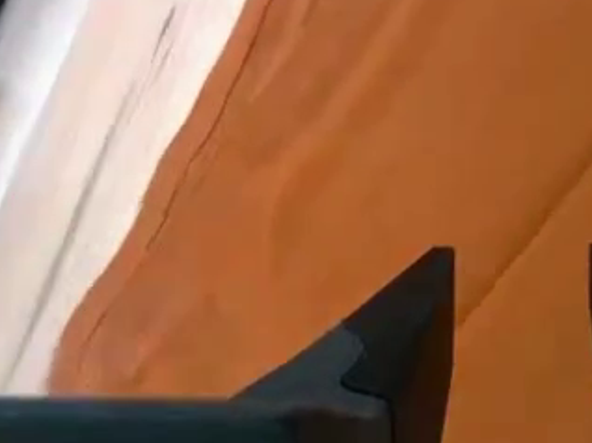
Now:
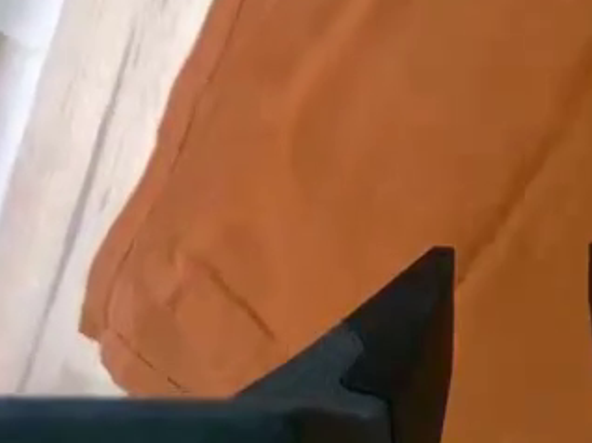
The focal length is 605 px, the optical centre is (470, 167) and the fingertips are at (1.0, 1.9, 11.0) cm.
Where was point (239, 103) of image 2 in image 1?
[225, 175]
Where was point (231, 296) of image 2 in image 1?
[201, 365]
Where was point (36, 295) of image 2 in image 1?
[3, 353]
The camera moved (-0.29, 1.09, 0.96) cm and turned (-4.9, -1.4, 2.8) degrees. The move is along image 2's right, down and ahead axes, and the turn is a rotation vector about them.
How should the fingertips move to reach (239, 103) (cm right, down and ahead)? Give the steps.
Same point in image 1: (225, 175)
Lens distortion: small
Without the rotation = (225, 175) rotated by (4.9, 1.4, -2.8) degrees = (241, 135)
Parallax in y = 135 - 103 = 32 px
Pixels from centre = 135 - 167 = -32 px
Depth = (focal length * move down - pixels from centre * move ahead) / parallax = (605 * 1.09 - (-32) * 0.96) / 32 = (659.45 - (-30.72)) / 32 = 690.17 / 32 = 21.6 cm
Right of the camera = (x - centre x) * depth / focal length = (239 - 470) * 21.6 / 605 = -8.2 cm
Down from the camera = (y - centre y) * depth / focal length = (103 - 167) * 21.6 / 605 = -2.3 cm
Offset = (right, down, depth) - fingertips = (-8.2, -2.3, 21.6) - (1.0, 1.9, 11.0) = (-9.2, -4.2, 10.6) cm
Would the fingertips close on that exact spot? no
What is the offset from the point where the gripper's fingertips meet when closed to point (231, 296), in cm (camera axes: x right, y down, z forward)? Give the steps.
Same point in image 1: (201, 365)
Lens distortion: small
Without the rotation = (201, 365) rotated by (4.9, 1.4, -2.8) degrees = (233, 319)
Parallax in y = 319 - 296 = 23 px
Pixels from centre = 319 - 167 = 152 px
Depth = (focal length * move down - pixels from centre * move ahead) / parallax = (605 * 1.09 - 152 * 0.96) / 23 = (659.45 - 145.92) / 23 = 513.53 / 23 = 22.3 cm
Right of the camera = (x - centre x) * depth / focal length = (231 - 470) * 22.3 / 605 = -8.8 cm
Down from the camera = (y - centre y) * depth / focal length = (296 - 167) * 22.3 / 605 = 4.8 cm
Offset = (right, down, depth) - fingertips = (-8.8, 4.8, 22.3) - (1.0, 1.9, 11.0) = (-9.8, 2.9, 11.3) cm
Would the fingertips close on that exact spot? no
